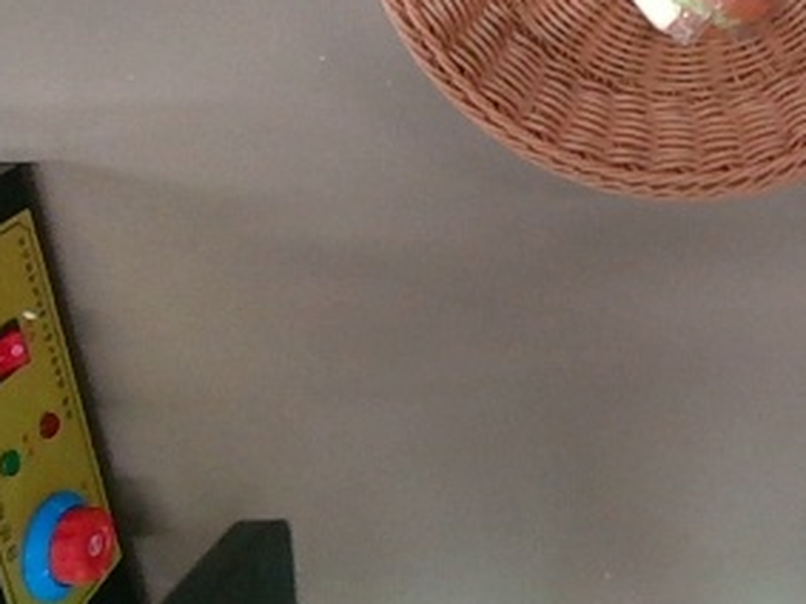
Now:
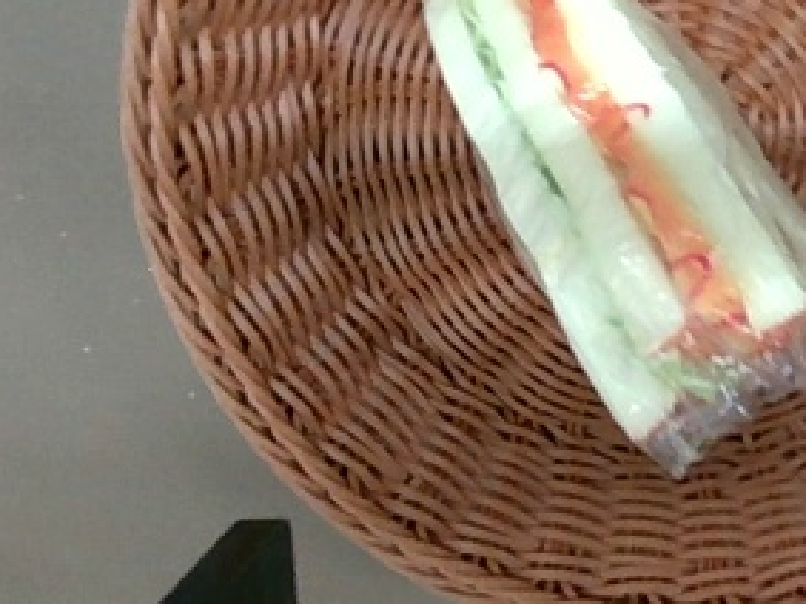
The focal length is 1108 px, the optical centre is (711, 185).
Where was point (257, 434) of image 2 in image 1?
[444, 84]
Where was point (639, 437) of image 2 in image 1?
[663, 28]
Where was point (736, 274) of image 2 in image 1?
out of view
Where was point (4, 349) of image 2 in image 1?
[271, 61]
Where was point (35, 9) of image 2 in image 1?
out of view
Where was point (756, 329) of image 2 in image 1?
out of view
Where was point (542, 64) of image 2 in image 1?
out of view
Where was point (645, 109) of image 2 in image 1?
out of view
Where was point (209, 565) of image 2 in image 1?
on the gripper
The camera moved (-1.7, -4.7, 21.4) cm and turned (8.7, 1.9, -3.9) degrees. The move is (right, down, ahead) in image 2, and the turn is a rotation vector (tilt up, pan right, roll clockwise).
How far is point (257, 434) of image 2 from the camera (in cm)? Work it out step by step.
In image 1: (444, 84)
Lens distortion: small
Corrected for the turn = (444, 84) rotated by (-8.7, -1.9, 3.9) degrees = (408, 233)
Parallax in y = 233 − 434 = -201 px
Pixels from centre = 233 − 185 = 48 px
Depth = (focal length × move down − pixels from centre × move ahead) / parallax = (1108 × (-4.7) − 48 × 21.4) / (-201) = (-5207.6 − 1027.2) / (-201) = -6234.8 / (-201) = 31.0 cm
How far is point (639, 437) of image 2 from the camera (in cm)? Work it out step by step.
In image 1: (663, 28)
Lens distortion: small
Corrected for the turn = (663, 28) rotated by (-8.7, -1.9, 3.9) degrees = (632, 193)
Parallax in y = 193 − 437 = -244 px
Pixels from centre = 193 − 185 = 8 px
Depth = (focal length × move down − pixels from centre × move ahead) / parallax = (1108 × (-4.7) − 8 × 21.4) / (-244) = (-5207.6 − 171.2) / (-244) = -5378.8 / (-244) = 22.0 cm
